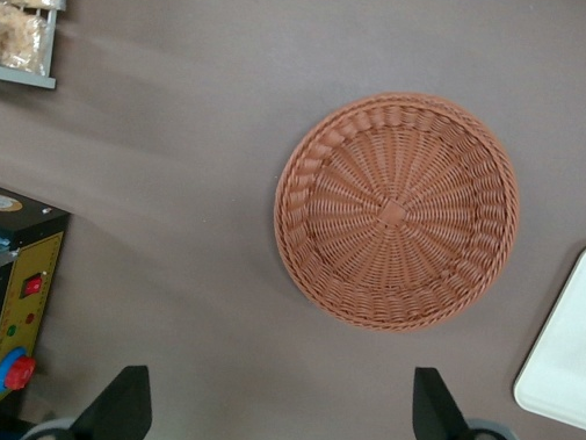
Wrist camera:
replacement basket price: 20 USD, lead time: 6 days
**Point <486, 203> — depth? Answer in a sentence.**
Its depth is about 21.8 inches.

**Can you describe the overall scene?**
A round reddish-brown woven basket sits on a plain grey surface, with part of a white tray at the right edge. On the left there's a yellow and black device with a red switch and a red knob, and a grey rack with clear-wrapped items is in the top corner. Two dark gripper fingers show at the bottom.

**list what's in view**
round woven basket, white tray edge, yellow-and-black device with red knob, rack with plastic-wrapped items, gripper fingers

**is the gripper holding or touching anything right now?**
no, nothing

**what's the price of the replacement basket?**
The replacement basket costs 20 USD.

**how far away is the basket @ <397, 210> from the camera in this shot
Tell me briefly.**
Roughly 22.7 inches from the viewpoint.

